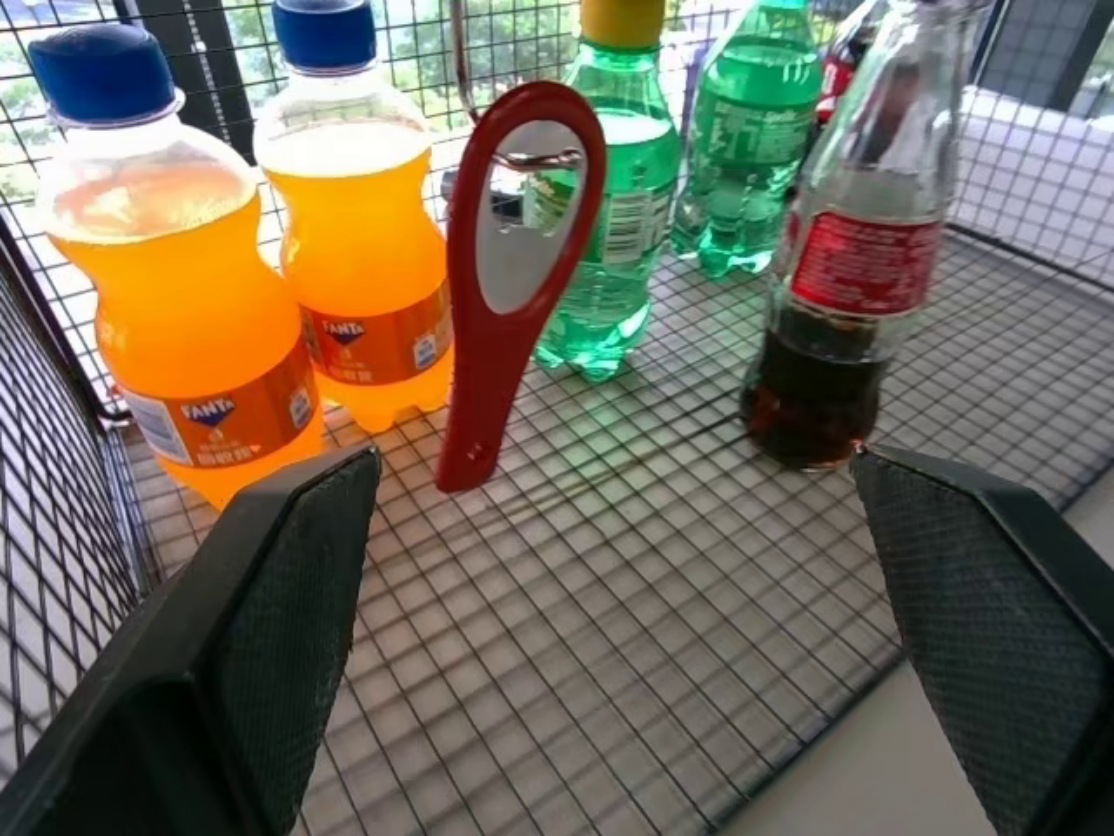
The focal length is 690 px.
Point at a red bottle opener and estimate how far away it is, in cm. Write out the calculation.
Position in the image: (496, 331)
Edge pixels: (448, 489), (556, 84)
Size in pixels = sqrt((556 - 448)**2 + (489 - 84)**2) = 419 px
True size ~ 10.1 cm
Depth = focal length * true size / size in pixels = 690 * 10.1 / 419 = 16.6 cm
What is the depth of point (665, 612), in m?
0.237
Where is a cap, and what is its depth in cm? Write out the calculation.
Position in the image: (326, 35)
Edge pixels: (277, 36), (375, 36)
Size in pixels = 375 - 277 = 98 px
True size ~ 2.9 cm
Depth = focal length * true size / size in pixels = 690 * 2.9 / 98 = 20.4 cm
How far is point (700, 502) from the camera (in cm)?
27.4
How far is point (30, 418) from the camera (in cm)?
23.3
